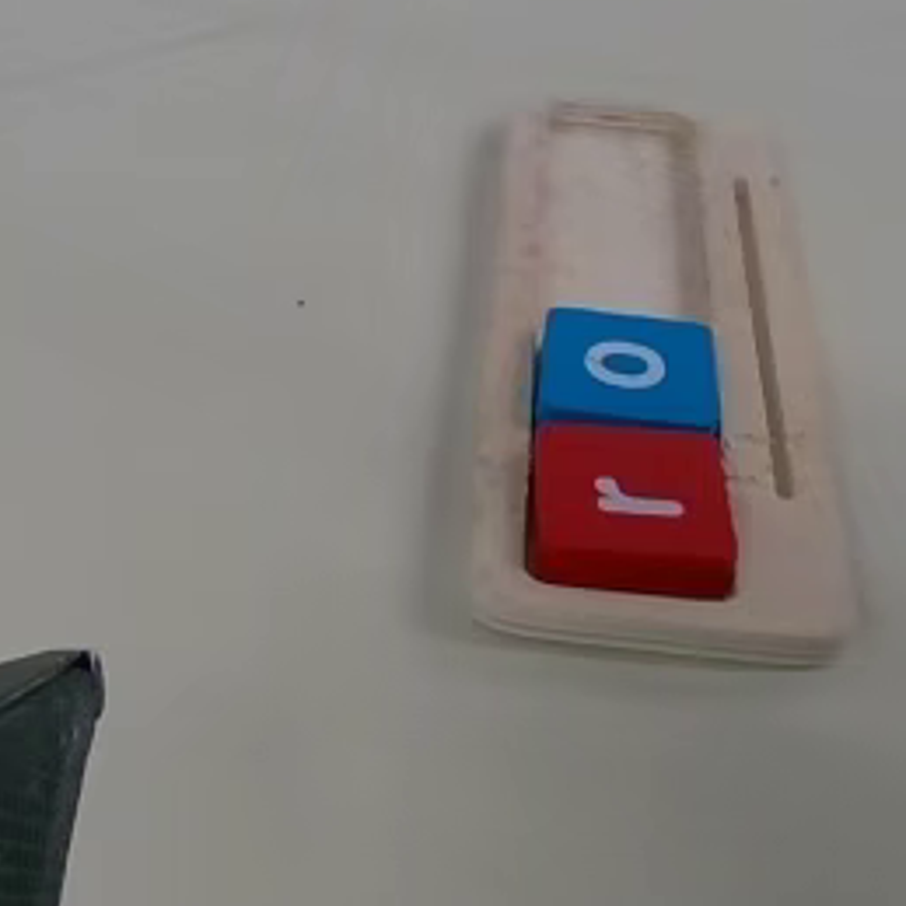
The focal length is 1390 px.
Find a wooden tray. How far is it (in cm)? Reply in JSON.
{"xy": [806, 533], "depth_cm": 22.9}
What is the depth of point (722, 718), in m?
0.208
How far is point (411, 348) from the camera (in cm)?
26.7
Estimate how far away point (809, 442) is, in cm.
24.6
